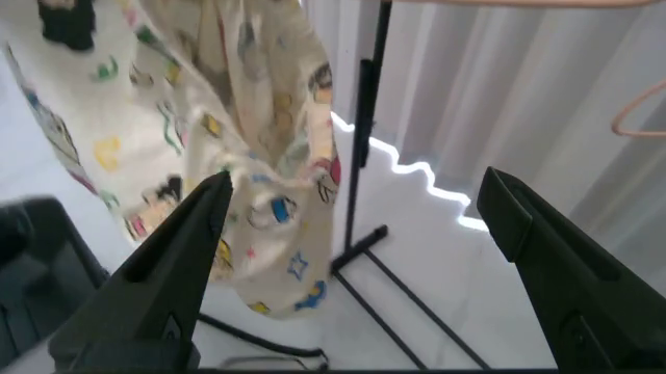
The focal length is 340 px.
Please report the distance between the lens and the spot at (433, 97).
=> Approximately 1.21 meters
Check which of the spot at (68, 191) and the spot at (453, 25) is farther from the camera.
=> The spot at (68, 191)
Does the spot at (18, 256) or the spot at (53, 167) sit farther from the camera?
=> The spot at (53, 167)
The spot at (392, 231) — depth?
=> Approximately 1.29 meters
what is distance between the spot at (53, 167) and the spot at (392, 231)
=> Approximately 1.40 meters
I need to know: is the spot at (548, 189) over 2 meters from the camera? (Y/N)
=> N
